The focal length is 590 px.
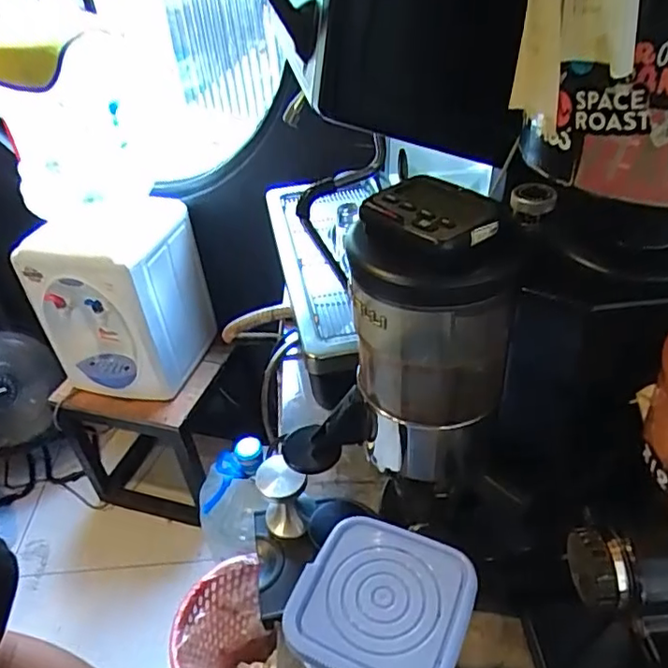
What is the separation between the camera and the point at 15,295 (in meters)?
1.699

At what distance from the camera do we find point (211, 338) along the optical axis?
1561 millimetres

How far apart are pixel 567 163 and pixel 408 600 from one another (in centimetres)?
28.6

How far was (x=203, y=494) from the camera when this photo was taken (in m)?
1.341

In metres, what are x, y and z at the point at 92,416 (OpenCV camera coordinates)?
(-0.617, 0.211, 1.504)

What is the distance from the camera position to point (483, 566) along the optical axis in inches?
20.62

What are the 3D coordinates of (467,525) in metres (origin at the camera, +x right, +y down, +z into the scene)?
(0.118, 0.169, 0.521)

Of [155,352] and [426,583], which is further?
[155,352]

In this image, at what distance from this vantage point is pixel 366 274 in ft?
1.265

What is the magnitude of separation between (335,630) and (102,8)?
1.254m

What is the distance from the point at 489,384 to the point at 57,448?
171.8 cm

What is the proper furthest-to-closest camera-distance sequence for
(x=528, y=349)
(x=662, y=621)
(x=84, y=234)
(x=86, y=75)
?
(x=84, y=234), (x=86, y=75), (x=528, y=349), (x=662, y=621)

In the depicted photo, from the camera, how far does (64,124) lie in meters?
1.269

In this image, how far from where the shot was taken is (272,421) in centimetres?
88.2

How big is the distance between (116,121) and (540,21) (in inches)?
38.05

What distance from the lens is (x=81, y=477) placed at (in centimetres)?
182.7

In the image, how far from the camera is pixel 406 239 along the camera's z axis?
1.201 ft

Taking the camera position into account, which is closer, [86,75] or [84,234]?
[86,75]

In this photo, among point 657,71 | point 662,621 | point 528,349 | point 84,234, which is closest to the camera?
point 657,71

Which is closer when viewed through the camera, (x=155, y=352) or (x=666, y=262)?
(x=666, y=262)

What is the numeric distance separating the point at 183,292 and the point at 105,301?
0.717 ft

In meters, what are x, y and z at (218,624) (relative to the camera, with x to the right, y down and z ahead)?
(-0.253, 0.635, 1.285)

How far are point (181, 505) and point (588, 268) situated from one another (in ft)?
5.131
